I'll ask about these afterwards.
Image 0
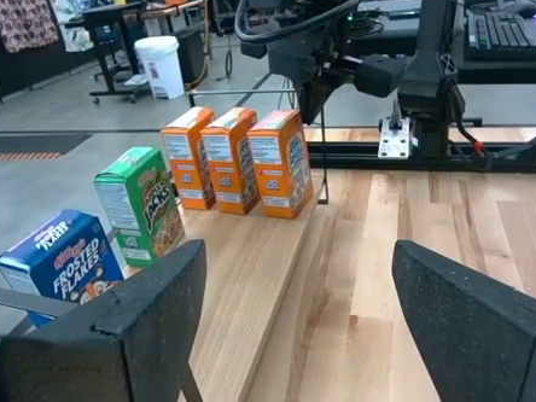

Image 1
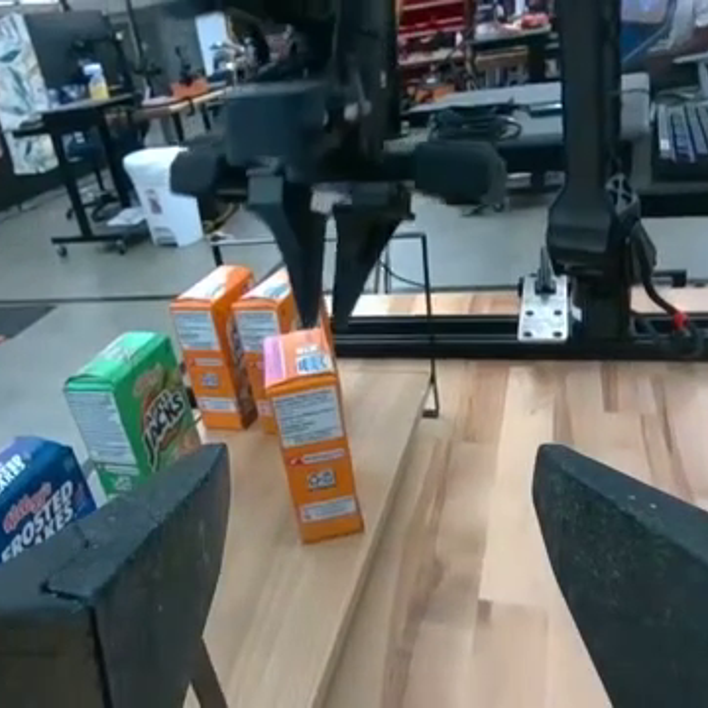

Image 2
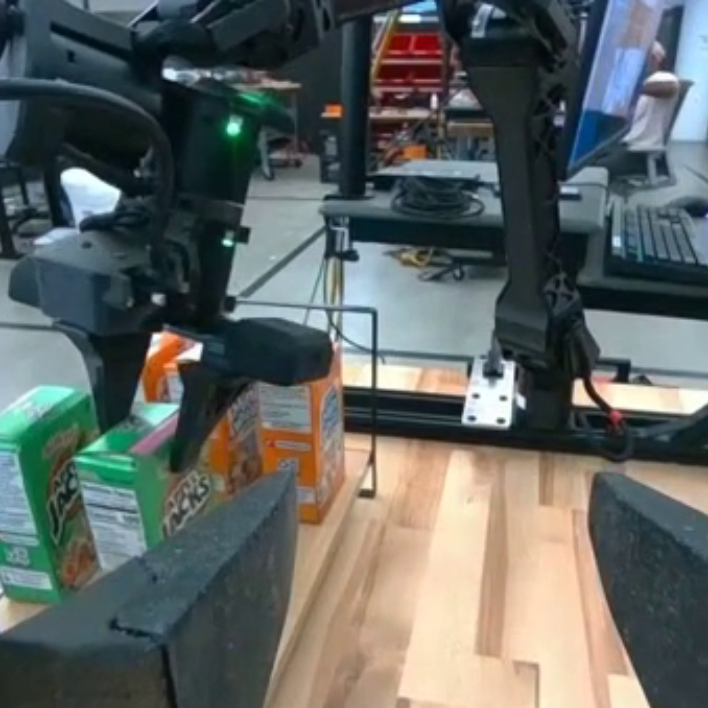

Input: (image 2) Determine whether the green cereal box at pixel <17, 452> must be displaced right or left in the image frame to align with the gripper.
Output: right
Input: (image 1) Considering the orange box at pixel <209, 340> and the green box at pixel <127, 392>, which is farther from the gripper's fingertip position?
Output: orange box
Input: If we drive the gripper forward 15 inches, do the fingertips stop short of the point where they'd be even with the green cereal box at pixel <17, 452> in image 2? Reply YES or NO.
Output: NO.
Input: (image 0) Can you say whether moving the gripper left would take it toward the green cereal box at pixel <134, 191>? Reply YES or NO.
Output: YES.
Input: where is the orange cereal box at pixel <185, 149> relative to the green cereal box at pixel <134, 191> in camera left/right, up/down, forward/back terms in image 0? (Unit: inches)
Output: right: 1.3; up: 2.1; forward: 3.8
